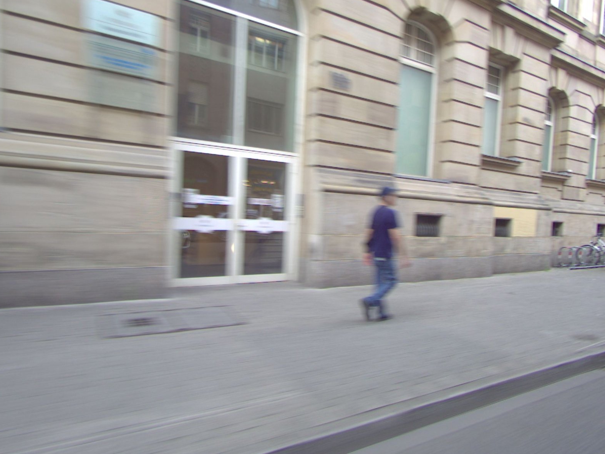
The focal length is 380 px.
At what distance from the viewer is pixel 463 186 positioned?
30.3ft

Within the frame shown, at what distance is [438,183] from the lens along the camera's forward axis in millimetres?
8796

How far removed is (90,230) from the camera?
4.98 m

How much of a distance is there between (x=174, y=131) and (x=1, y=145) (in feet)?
7.71

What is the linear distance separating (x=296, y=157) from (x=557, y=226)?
1078 centimetres

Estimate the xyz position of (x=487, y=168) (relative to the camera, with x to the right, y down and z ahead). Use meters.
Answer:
(4.96, -1.50, 10.29)

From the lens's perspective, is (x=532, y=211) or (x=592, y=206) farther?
(x=592, y=206)

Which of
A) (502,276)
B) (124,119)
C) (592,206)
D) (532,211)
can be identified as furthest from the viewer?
(592,206)

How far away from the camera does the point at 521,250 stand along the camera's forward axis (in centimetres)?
1088

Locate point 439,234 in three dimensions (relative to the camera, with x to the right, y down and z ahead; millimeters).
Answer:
(3111, 168, 8677)

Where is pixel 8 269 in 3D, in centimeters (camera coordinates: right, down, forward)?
(-357, 49, 452)

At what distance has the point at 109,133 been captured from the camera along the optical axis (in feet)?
17.4

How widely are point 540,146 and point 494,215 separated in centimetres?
519

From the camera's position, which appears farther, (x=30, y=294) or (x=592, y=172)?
(x=592, y=172)

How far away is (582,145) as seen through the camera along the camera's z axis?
14.3 metres

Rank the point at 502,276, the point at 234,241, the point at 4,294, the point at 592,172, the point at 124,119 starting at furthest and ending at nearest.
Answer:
the point at 592,172
the point at 502,276
the point at 234,241
the point at 124,119
the point at 4,294

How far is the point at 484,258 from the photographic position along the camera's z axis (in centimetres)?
956

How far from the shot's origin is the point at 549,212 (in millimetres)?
12786

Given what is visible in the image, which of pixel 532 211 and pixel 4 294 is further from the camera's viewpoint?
pixel 532 211

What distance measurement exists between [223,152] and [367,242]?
316 centimetres

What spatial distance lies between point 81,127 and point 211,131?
2057mm

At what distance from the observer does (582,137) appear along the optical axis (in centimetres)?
1420

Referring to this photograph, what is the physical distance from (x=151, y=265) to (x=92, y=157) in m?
1.62
